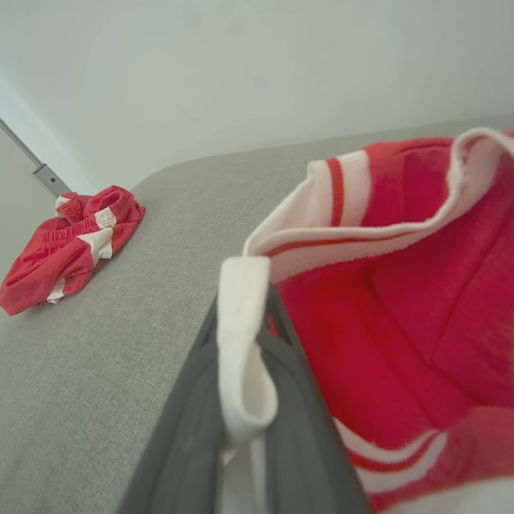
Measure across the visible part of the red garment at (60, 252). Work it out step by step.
True size ≈ 18.8 cm
Edges: (6, 311), (121, 188)
Size in the image = √((121 − 6)² + (311 − 188)²) = 168 px
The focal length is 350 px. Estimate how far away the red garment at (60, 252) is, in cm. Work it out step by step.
Depth = focal length × true size / size in the image = 350 × 18.8 / 168 = 39.2 cm
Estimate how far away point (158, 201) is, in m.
0.441
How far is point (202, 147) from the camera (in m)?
0.684
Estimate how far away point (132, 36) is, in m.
0.576
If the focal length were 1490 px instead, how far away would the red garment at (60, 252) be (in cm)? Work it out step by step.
Depth = focal length × true size / size in the image = 1490 × 18.8 / 168 = 166.7 cm
